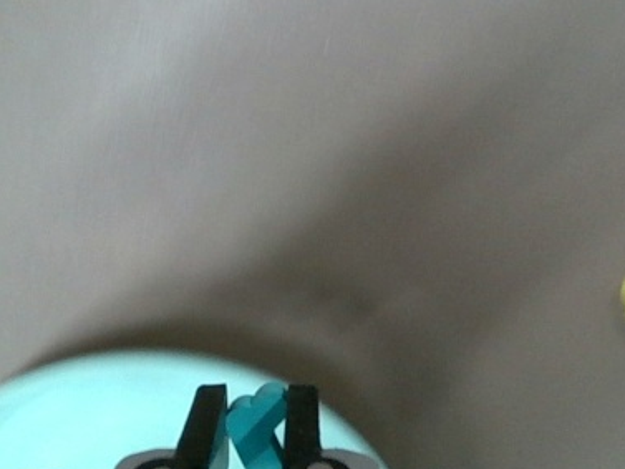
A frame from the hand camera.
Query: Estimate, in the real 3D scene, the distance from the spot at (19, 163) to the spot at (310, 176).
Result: Somewhere around 103 mm.
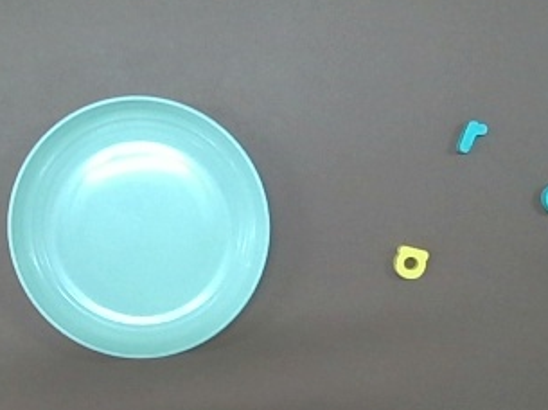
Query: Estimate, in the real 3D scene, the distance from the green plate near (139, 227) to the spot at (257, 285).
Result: Somewhere around 105 mm.
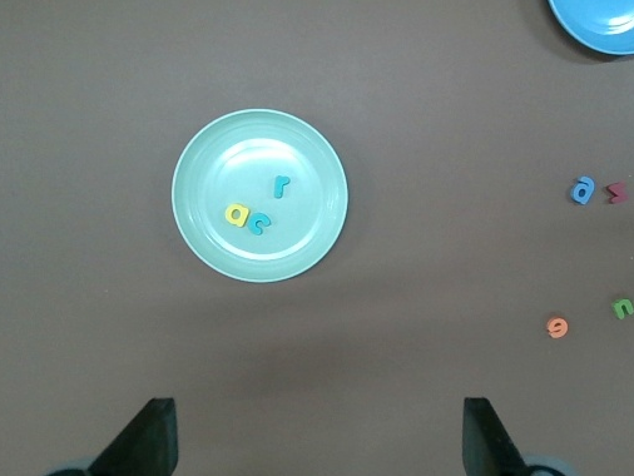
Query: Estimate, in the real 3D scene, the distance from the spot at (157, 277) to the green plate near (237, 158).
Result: Somewhere around 170 mm.
